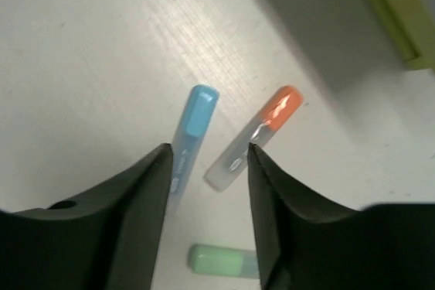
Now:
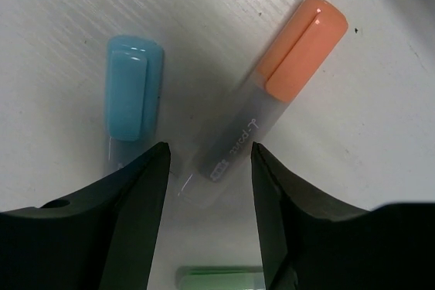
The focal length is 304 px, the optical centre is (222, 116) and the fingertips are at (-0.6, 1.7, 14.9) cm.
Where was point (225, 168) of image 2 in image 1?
[238, 164]
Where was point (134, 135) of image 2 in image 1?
[199, 132]
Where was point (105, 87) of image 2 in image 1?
[188, 107]
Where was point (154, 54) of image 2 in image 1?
[215, 96]
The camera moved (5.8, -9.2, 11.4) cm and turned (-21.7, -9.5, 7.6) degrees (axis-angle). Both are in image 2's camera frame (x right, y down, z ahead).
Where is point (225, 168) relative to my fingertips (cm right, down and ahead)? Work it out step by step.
Match in image 1: (238, 164)
Lens distortion: small
With the camera's turn undone = (238, 164) rotated by (21.7, 9.5, -7.6) degrees = (289, 41)
Parallax in y = 41 - 168 = -127 px
Pixels from centre = 41 - 116 = -75 px
Depth = (focal length · move down - pixels from centre · move ahead) / parallax = (304 · (-9.2) - (-75) · 11.4) / (-127) = (-2796.8 - (-855)) / (-127) = -1941.8 / (-127) = 15.3 cm
Right of the camera = (x - centre x) · depth / focal length = (225 - 222) · 15.3 / 304 = 0.2 cm
Down from the camera = (y - centre y) · depth / focal length = (168 - 116) · 15.3 / 304 = 2.6 cm
Offset = (right, down, depth) - fingertips = (0.2, 2.6, 15.3) - (-0.6, 1.7, 14.9) = (0.8, 0.9, 0.4) cm
Between the fingers? yes
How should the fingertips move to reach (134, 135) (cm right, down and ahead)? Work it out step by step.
Match in image 1: (199, 132)
Lens distortion: small
With the camera's turn undone = (199, 132) rotated by (21.7, 9.5, -7.6) degrees = (245, 13)
Parallax in y = 13 - 135 = -122 px
Pixels from centre = 13 - 116 = -103 px
Depth = (focal length · move down - pixels from centre · move ahead) / parallax = (304 · (-9.2) - (-103) · 11.4) / (-122) = (-2796.8 - (-1174.2)) / (-122) = -1622.6 / (-122) = 13.3 cm
Right of the camera = (x - centre x) · depth / focal length = (134 - 222) · 13.3 / 304 = -3.9 cm
Down from the camera = (y - centre y) · depth / focal length = (135 - 116) · 13.3 / 304 = 0.8 cm
Offset = (right, down, depth) - fingertips = (-3.9, 0.8, 13.3) - (-0.6, 1.7, 14.9) = (-3.3, -0.9, -1.6) cm
Between the fingers? maybe
